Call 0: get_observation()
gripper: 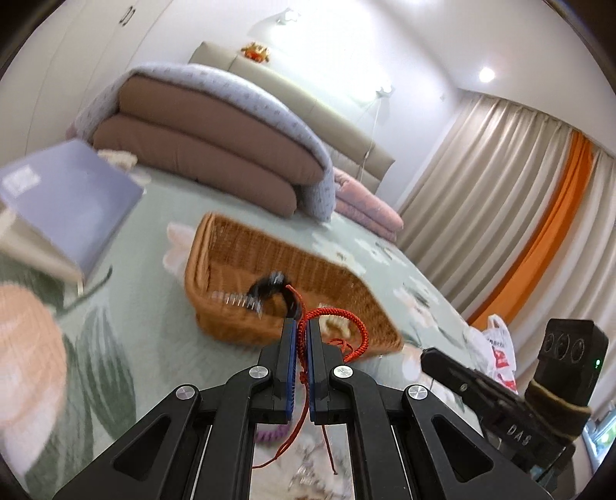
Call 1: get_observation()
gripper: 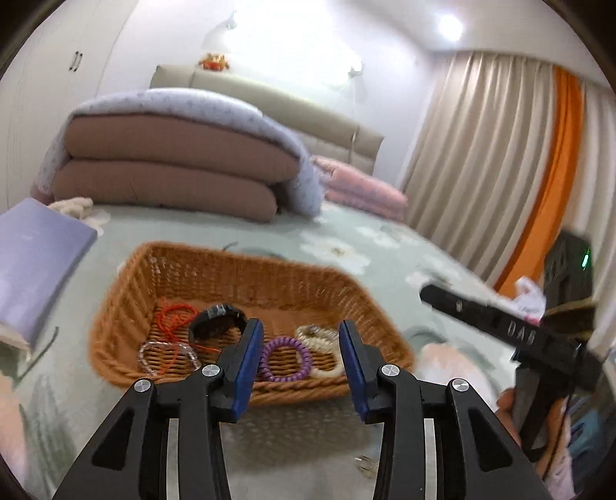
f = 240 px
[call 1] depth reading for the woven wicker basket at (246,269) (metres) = 0.3
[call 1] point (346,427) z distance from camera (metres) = 0.2
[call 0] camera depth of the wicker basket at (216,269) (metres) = 0.3
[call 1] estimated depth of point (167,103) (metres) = 0.4
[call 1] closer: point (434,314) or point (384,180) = point (434,314)
